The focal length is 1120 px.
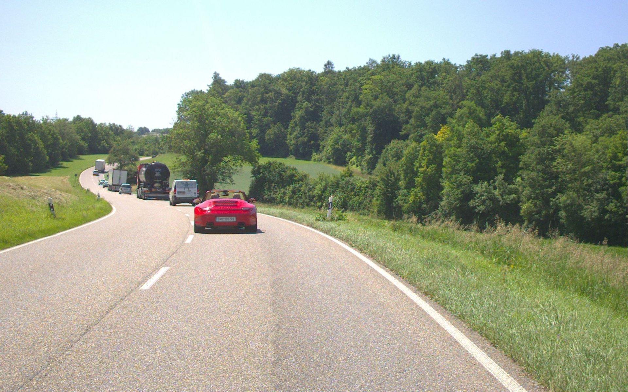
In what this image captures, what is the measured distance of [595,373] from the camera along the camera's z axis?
808 centimetres

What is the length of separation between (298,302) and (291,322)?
1.89 meters

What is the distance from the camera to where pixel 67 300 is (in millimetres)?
14226

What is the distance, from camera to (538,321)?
36.1 feet

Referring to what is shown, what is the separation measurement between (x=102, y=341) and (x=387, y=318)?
3.36 meters

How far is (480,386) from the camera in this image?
843 cm

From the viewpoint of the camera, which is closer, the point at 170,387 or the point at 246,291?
the point at 170,387

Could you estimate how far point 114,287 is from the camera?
51.7 feet

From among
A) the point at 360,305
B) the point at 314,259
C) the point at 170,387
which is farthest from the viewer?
the point at 314,259

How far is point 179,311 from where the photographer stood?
12917 millimetres

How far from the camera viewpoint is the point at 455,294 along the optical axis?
13.8m

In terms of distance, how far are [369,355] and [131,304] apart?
4778 mm

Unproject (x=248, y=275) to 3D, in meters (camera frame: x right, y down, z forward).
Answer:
(-1.01, 1.32, 17.84)

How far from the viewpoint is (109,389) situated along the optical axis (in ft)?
26.8

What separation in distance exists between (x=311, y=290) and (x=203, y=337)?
464 centimetres

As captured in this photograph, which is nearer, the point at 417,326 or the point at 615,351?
the point at 615,351

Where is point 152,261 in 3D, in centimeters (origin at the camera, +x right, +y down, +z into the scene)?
(-298, 129, 2099)

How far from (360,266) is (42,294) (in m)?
6.66

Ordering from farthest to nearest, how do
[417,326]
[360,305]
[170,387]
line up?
[360,305] → [417,326] → [170,387]

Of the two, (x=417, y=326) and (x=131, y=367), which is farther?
(x=417, y=326)

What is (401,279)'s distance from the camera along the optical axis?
56.8 feet

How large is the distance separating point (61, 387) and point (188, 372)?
102 centimetres

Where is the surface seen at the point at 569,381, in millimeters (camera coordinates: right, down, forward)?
(1830, 1340, 7973)
